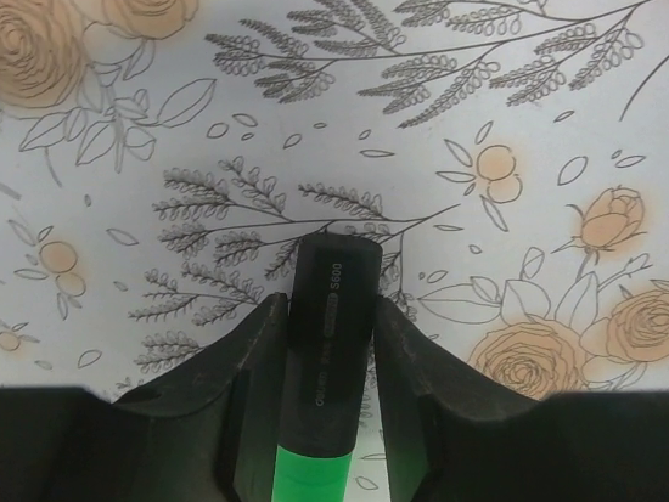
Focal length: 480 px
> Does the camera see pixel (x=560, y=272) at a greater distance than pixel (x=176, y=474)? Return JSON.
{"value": true}
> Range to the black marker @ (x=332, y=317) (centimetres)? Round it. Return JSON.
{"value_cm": 14}
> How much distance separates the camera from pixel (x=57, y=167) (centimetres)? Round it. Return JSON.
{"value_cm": 14}
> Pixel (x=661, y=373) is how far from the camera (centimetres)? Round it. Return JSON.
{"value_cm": 15}
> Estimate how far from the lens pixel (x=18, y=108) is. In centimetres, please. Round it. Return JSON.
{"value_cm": 14}
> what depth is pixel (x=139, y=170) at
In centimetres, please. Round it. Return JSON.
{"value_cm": 14}
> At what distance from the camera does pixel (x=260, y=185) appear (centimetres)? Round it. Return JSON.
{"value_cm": 14}
